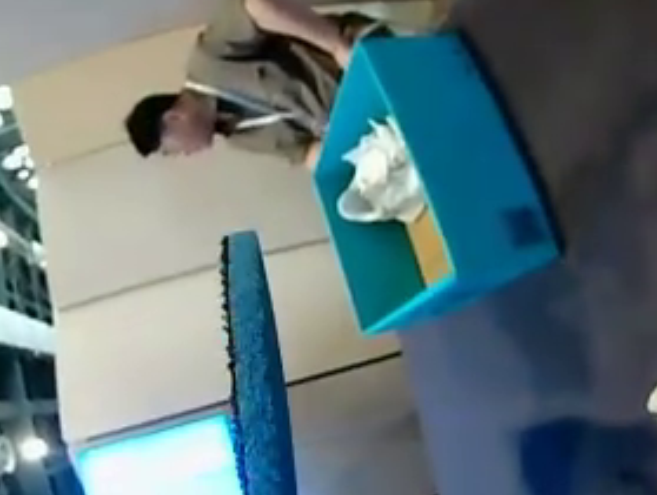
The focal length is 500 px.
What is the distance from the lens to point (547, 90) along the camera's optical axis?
46.8cm

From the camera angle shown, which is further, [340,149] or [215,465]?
[215,465]

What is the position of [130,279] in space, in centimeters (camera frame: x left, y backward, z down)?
(92.2, -219.7, 12.3)

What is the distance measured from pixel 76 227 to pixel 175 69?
0.899 metres

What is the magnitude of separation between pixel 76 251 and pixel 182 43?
109.8cm

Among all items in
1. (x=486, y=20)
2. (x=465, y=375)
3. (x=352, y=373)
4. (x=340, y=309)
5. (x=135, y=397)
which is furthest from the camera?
(x=340, y=309)

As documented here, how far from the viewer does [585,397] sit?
0.492 metres

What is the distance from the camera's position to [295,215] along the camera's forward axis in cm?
244.9

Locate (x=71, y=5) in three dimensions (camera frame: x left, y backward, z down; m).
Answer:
(0.671, -1.135, -0.717)

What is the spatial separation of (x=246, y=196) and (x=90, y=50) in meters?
1.183

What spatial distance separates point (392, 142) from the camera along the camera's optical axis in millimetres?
648

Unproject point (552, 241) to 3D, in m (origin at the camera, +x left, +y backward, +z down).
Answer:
(-0.242, -0.503, -0.016)

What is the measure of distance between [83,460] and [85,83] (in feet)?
5.459

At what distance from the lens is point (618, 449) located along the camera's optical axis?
44.0 centimetres

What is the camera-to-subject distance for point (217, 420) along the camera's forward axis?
71.06 inches

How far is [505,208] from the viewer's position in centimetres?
50.3

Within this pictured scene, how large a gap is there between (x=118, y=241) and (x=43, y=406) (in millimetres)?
5185

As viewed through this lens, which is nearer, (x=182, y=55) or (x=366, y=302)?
(x=366, y=302)

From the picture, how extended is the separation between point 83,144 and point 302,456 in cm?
187.3

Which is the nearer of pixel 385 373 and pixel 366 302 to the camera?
pixel 366 302

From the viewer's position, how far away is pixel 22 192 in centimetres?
580.0

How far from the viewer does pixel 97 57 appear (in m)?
1.930

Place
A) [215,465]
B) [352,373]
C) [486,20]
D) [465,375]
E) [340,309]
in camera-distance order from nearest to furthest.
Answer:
[486,20]
[465,375]
[215,465]
[352,373]
[340,309]
